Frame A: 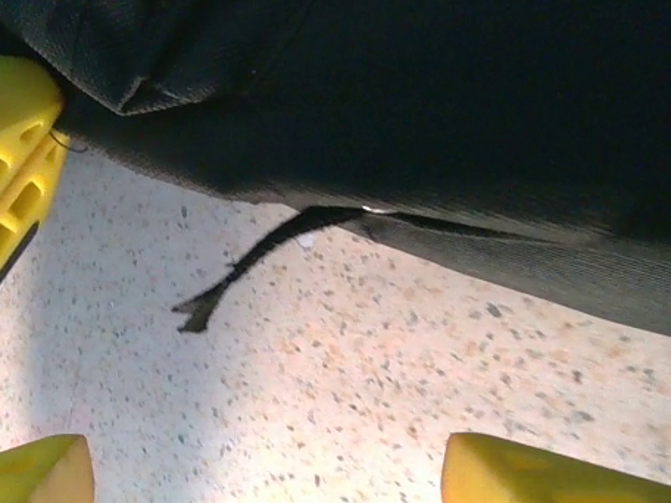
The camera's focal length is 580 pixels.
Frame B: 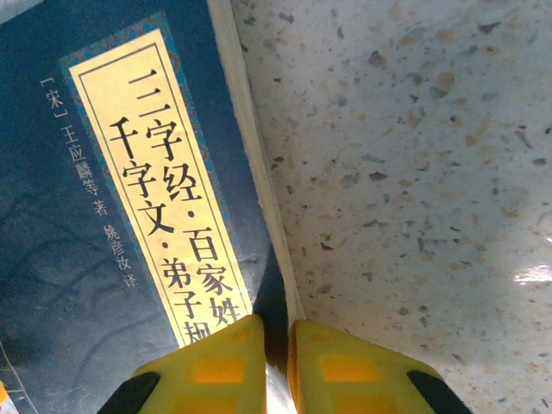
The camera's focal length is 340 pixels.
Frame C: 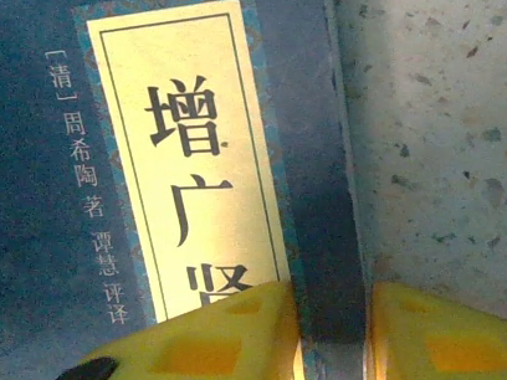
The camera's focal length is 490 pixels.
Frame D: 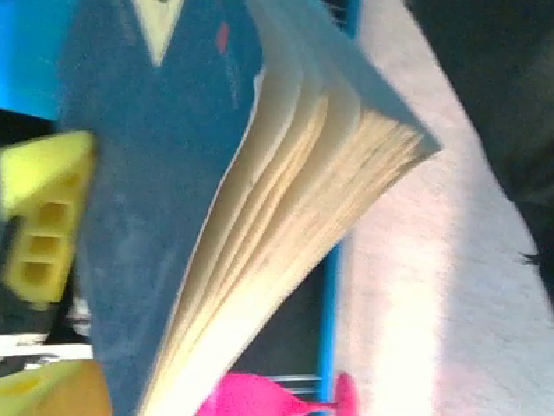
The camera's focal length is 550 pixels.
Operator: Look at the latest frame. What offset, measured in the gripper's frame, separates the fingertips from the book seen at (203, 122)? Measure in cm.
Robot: The displacement from the fingertips to the book seen at (203, 122) in the end-effector frame is 3.2 cm left, 3.1 cm up and 4.4 cm forward.
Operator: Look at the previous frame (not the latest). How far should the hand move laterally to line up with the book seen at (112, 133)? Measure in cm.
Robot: In the left-right direction, the book seen at (112, 133) is displaced from the claw by 4.0 cm left.
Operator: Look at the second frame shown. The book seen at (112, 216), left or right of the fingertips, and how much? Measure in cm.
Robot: Taken left-right from the claw, the book seen at (112, 216) is located 4.7 cm left.
